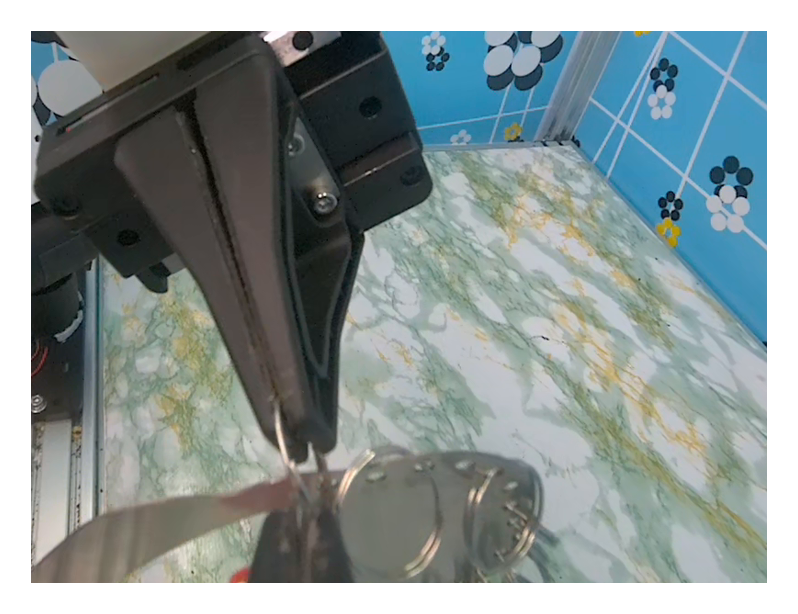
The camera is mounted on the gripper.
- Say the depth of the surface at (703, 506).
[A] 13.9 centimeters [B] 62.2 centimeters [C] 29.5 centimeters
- B
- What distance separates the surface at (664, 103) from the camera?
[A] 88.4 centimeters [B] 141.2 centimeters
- A
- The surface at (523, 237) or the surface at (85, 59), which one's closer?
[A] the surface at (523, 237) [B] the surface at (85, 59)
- B
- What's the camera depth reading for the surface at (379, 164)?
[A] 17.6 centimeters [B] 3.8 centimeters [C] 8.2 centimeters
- A
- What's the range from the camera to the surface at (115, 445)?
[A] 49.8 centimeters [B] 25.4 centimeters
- A
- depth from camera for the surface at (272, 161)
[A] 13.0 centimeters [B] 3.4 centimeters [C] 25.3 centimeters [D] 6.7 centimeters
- A
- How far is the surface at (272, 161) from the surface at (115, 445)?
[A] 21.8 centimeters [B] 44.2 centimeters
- B
